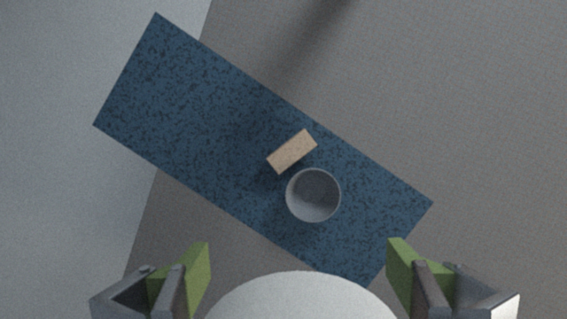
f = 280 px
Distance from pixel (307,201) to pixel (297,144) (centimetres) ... 12.1
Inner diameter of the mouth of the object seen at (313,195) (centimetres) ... 9.5
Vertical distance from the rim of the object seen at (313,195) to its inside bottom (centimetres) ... 4.8
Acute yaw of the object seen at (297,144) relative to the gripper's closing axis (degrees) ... 36
